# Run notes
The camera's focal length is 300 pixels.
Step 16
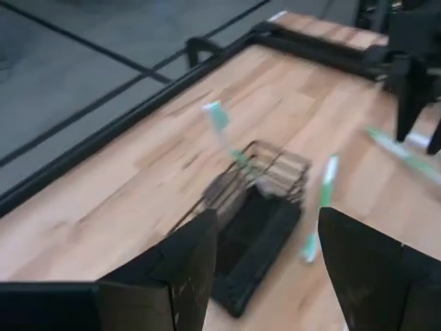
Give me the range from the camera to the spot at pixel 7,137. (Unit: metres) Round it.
2.0 m.
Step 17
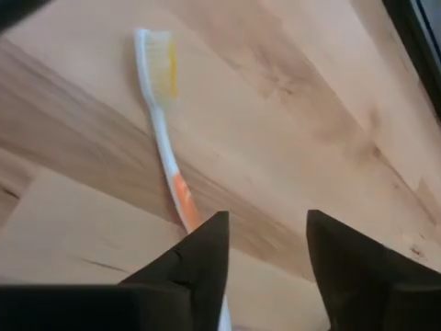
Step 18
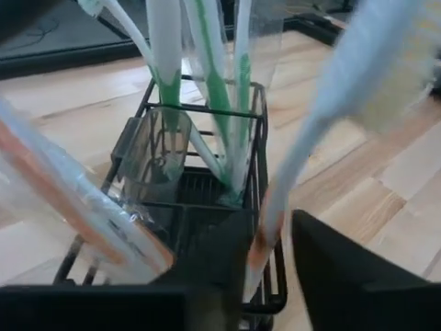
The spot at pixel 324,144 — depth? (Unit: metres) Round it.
Close to 0.3 m.
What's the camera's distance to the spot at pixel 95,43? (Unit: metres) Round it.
Its depth is about 0.4 m.
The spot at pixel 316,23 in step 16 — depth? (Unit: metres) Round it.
About 0.7 m from the camera.
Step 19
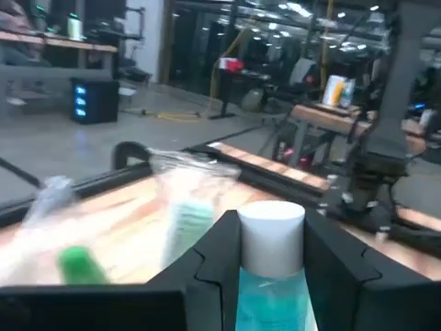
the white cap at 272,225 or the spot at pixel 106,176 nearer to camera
The white cap at 272,225 is closest.
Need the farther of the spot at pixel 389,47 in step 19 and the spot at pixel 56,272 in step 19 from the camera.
Farther: the spot at pixel 389,47 in step 19
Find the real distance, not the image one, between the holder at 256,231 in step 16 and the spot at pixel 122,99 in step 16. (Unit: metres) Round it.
Approximately 2.0 m.
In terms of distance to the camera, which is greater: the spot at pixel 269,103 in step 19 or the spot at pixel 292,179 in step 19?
The spot at pixel 269,103 in step 19, I'd say.
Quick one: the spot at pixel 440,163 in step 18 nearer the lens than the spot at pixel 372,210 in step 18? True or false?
False.
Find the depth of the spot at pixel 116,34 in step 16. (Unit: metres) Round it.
2.8 m from the camera.
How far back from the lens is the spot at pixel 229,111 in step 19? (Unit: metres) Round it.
Roughly 5.1 m from the viewpoint.
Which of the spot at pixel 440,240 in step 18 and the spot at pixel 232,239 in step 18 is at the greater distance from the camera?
The spot at pixel 440,240 in step 18 is farther.
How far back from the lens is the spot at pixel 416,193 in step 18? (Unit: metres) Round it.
That's 0.3 m.
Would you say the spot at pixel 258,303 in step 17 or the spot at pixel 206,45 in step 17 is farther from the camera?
I think the spot at pixel 258,303 in step 17.
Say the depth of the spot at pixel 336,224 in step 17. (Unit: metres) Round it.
0.1 m, roughly.
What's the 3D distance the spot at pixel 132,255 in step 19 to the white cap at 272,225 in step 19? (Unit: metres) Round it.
I'd say 0.3 m.
